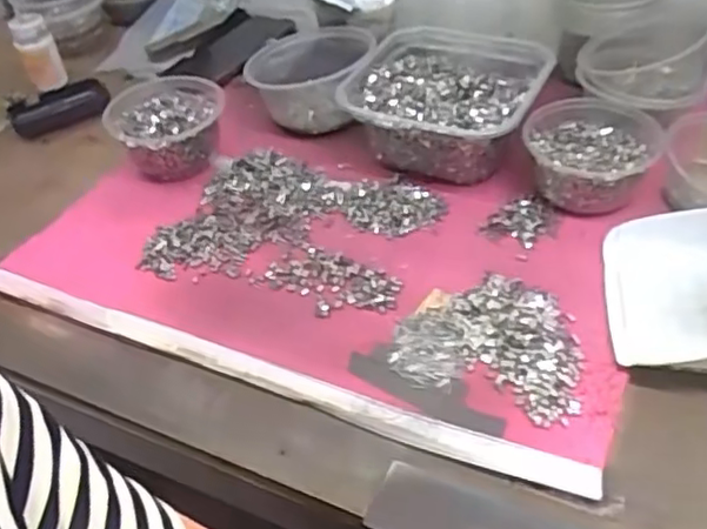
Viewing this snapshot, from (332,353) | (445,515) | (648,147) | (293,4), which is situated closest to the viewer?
(445,515)

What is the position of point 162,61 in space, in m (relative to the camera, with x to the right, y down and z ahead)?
(-0.235, -0.250, 0.907)

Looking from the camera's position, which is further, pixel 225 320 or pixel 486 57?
pixel 486 57

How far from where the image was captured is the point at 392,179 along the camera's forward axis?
68.0cm

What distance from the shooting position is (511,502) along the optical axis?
45.6 centimetres

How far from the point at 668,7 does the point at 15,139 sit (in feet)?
2.239

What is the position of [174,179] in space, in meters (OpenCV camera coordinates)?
(-0.174, -0.083, 0.713)

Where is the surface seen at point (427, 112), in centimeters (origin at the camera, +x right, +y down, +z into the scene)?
(6.5, -13.4, 64.6)

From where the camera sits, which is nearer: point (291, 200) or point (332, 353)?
point (332, 353)

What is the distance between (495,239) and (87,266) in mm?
354

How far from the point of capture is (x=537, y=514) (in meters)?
0.450

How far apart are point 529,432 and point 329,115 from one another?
1.353 ft

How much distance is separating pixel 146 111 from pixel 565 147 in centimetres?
39.4

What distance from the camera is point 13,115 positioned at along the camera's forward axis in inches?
32.76

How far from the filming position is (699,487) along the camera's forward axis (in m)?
0.454

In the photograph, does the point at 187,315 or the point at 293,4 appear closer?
the point at 187,315

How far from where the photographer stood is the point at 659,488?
0.455m

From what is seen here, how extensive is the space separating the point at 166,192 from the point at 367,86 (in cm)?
21.5

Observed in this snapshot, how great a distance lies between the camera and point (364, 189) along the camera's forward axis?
2.191ft

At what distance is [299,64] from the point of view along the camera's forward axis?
83.4cm

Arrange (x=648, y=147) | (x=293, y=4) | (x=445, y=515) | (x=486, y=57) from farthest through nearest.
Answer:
(x=293, y=4), (x=486, y=57), (x=648, y=147), (x=445, y=515)

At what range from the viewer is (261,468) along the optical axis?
1.617 feet

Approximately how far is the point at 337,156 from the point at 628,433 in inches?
14.90
